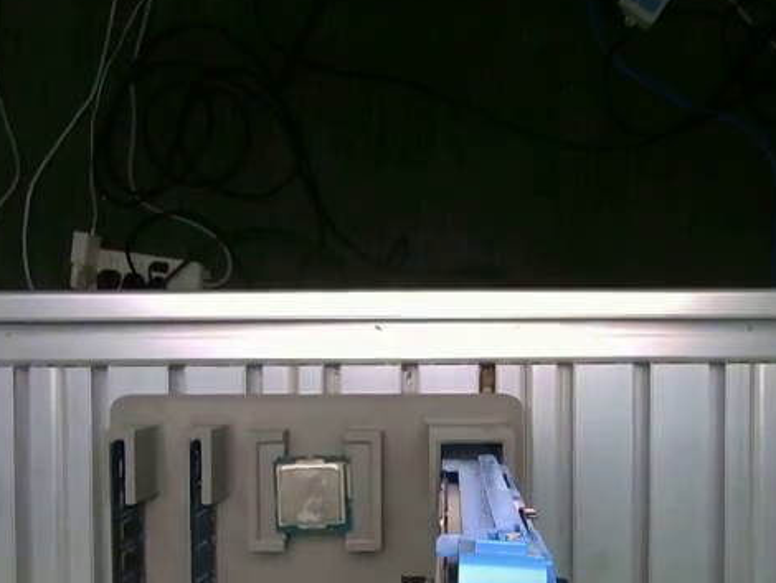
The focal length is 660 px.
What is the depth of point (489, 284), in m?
1.176
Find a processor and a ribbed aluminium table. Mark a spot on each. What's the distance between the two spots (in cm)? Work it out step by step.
Processor: pixel (312, 494), depth ≈ 31.6 cm
Ribbed aluminium table: pixel (752, 494), depth ≈ 34.1 cm
Offset across the image ≈ 22.5 cm
Depth offset = 34.1 - 31.6 = 2.5 cm
Total distance = √(offset across the image² + depth offset²) = √(22.5² + 2.5²) = 22.6 cm
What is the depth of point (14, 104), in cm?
116.5
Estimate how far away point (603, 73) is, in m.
1.170
